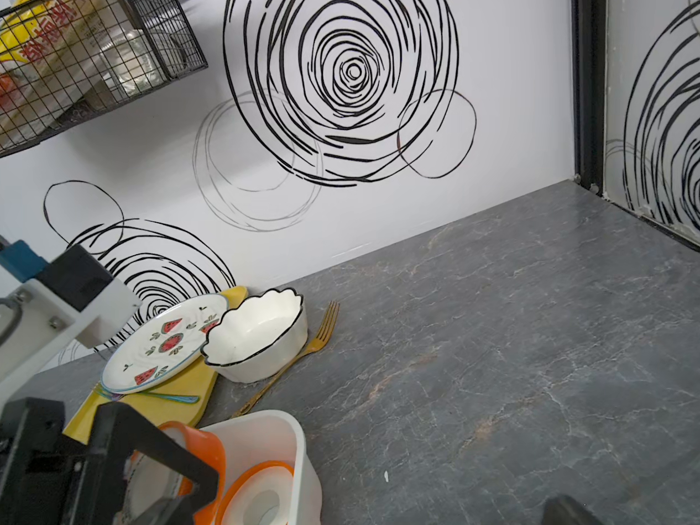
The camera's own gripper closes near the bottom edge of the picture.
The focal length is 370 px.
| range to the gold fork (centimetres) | 48 |
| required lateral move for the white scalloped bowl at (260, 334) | left |
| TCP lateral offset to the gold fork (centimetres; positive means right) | -5 |
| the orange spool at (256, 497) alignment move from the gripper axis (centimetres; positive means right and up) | [-9, -17] |
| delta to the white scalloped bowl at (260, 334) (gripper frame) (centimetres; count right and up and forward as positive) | [-15, -18, 38] |
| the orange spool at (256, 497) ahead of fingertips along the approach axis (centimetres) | 14 |
